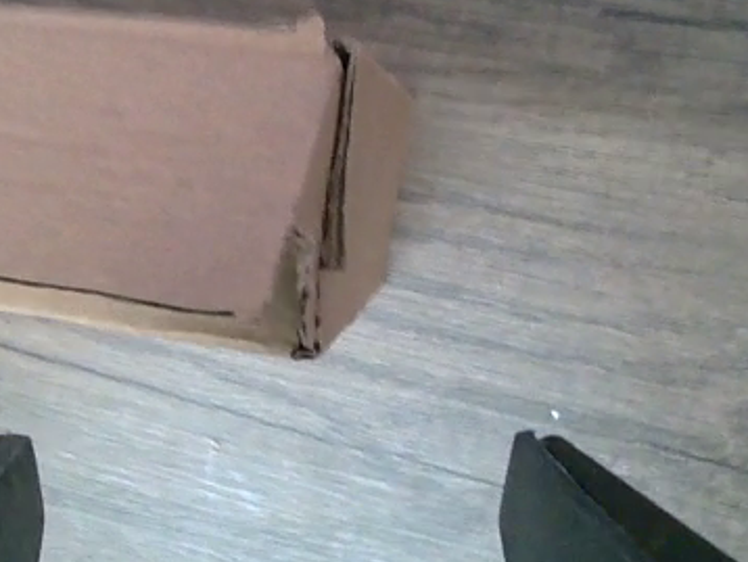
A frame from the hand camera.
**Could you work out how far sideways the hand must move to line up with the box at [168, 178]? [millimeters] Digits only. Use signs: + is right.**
-14

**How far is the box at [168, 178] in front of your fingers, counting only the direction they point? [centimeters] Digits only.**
3.0

